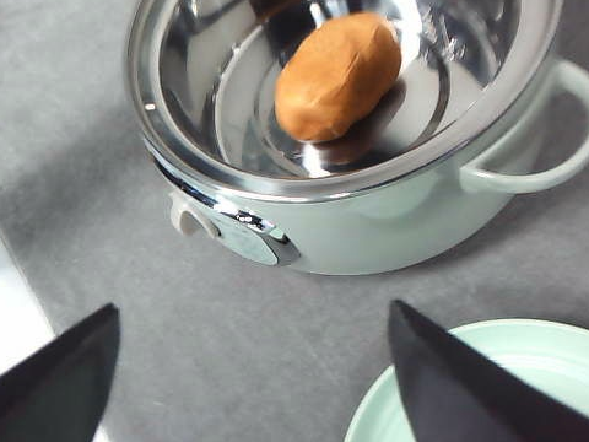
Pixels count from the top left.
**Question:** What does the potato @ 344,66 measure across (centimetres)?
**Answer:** ~6.0 centimetres

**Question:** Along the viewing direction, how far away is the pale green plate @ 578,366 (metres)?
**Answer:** ~0.301 metres

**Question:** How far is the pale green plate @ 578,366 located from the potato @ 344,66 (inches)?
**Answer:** ~8.2 inches

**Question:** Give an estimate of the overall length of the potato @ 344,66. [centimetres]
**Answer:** ~9.1 centimetres

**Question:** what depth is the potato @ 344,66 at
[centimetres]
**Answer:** ~32.5 centimetres

